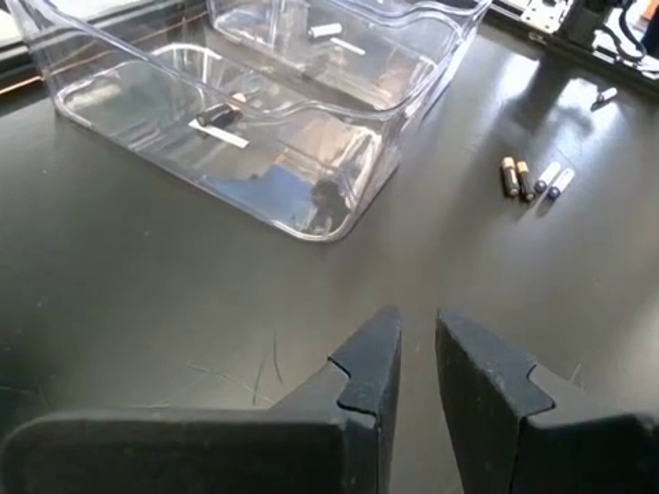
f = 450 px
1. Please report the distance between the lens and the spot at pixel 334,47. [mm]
approx. 464 mm
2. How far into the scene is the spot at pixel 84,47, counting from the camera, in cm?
approx. 27.6 cm
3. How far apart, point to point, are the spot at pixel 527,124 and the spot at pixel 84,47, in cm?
approx. 40.4 cm
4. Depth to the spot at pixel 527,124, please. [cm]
approx. 46.3 cm
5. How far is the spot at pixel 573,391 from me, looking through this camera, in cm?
approx. 6.1 cm
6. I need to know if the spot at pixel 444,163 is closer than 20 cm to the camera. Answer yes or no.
no
